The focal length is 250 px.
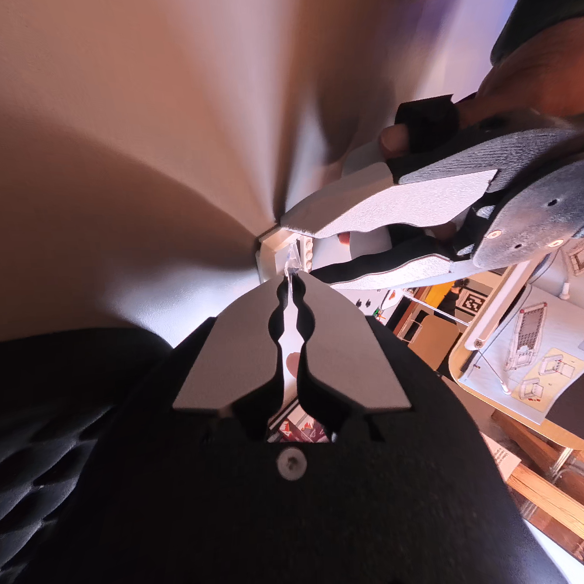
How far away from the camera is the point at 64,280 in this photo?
70 mm

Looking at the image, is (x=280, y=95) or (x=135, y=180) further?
(x=280, y=95)

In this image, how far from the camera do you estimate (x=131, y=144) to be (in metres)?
0.067

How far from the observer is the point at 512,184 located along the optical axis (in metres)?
0.102

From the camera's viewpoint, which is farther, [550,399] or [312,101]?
[550,399]

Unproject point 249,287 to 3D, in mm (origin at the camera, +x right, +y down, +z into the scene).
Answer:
(-24, -2, 136)

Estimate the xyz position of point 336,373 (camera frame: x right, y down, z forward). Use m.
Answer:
(0.013, 0.024, 0.073)

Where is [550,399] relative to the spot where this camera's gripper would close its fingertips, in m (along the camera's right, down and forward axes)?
(0.398, 0.174, 0.233)

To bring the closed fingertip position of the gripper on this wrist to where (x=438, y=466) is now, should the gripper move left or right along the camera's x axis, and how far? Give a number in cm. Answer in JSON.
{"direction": "right", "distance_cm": 3.2}

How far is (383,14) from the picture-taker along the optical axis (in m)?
0.114

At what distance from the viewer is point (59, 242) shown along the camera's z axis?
0.065m

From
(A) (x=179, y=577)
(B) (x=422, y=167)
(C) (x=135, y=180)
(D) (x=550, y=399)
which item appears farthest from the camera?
(D) (x=550, y=399)

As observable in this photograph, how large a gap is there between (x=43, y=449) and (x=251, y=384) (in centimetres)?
6.2

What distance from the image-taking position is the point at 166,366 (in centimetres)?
7.5

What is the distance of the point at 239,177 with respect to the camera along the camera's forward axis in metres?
0.097

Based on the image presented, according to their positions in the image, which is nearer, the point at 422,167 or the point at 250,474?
the point at 250,474

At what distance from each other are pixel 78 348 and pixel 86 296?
0.018 meters

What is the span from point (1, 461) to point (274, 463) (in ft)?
0.242

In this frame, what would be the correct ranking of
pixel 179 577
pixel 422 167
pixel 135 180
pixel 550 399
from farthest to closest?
pixel 550 399 → pixel 422 167 → pixel 135 180 → pixel 179 577

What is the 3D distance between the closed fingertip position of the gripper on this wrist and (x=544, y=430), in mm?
517

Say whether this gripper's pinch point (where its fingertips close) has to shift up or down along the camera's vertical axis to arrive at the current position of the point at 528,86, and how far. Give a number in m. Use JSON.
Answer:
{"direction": "up", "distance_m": 0.082}

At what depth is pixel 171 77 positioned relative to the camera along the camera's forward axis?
2.61 inches

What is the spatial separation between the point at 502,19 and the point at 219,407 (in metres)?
0.397

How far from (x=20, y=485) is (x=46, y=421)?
17 millimetres

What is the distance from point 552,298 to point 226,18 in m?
0.506

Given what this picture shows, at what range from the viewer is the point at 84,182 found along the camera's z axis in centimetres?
6.3

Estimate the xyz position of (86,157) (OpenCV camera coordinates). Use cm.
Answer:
(-5.1, -3.4, 6.1)
